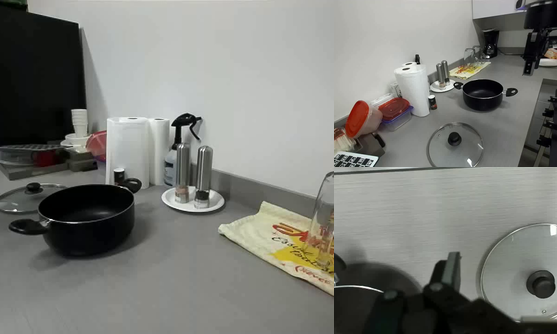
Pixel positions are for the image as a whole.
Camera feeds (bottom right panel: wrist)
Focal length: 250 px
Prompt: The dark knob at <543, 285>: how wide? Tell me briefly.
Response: roughly 5.7 cm

